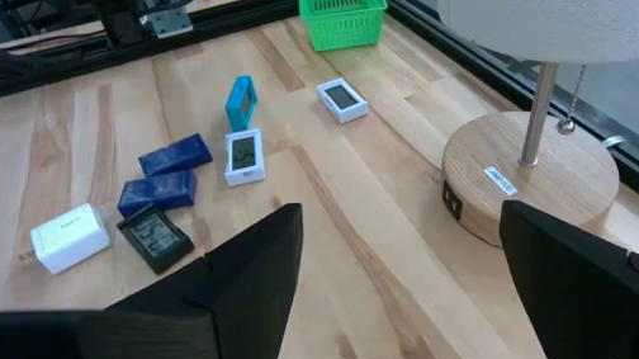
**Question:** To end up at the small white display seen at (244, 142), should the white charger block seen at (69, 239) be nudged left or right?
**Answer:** right

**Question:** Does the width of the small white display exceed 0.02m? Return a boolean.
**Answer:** true

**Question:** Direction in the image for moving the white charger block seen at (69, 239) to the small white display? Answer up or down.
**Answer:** up

